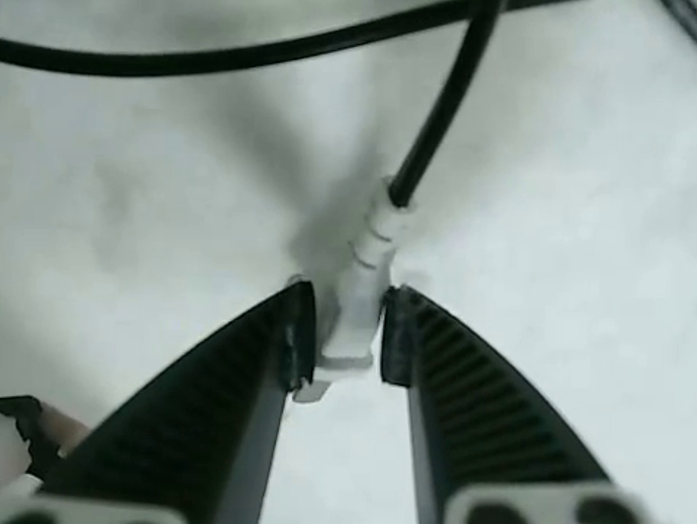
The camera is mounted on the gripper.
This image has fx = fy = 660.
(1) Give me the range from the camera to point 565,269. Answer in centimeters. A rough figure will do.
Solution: Depth: 13 cm.
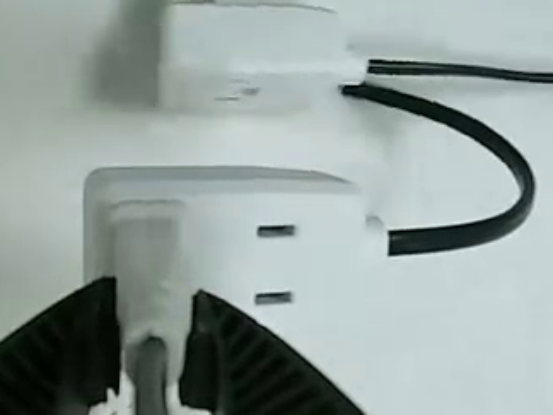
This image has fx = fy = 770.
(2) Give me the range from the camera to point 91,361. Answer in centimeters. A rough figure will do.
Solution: Depth: 12 cm.
